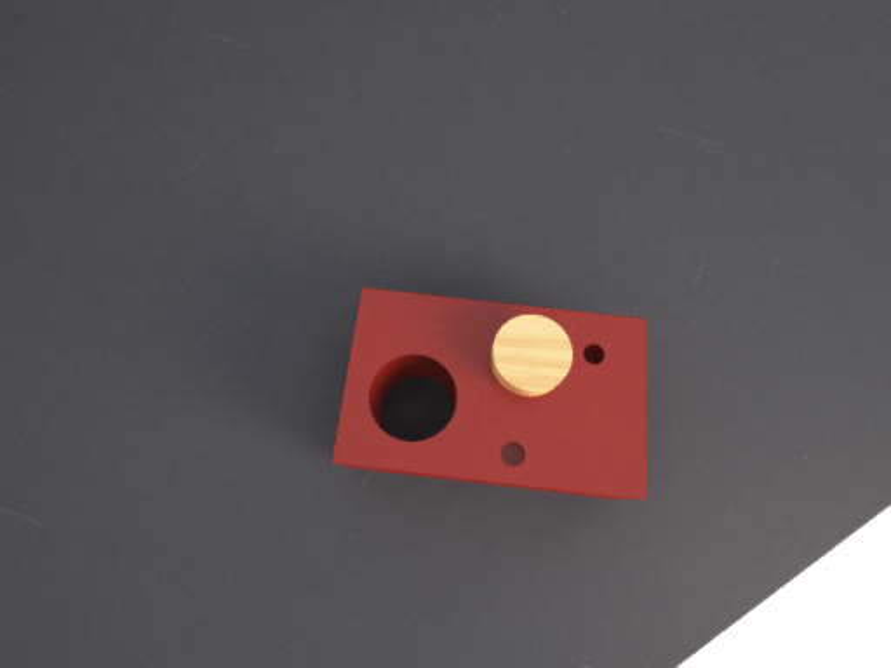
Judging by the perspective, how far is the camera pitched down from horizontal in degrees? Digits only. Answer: 73
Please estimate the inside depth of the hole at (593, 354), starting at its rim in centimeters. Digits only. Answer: 1.3
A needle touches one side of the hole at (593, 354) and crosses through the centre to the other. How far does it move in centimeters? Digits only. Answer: 1.1
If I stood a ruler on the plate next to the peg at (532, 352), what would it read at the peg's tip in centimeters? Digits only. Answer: 1.3
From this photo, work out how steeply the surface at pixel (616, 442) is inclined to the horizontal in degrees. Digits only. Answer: 0
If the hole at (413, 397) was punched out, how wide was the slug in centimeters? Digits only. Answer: 4.3
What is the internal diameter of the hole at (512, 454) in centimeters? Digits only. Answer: 1.2
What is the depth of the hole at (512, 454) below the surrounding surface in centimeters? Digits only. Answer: 0.5
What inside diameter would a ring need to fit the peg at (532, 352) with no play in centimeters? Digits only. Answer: 3.8
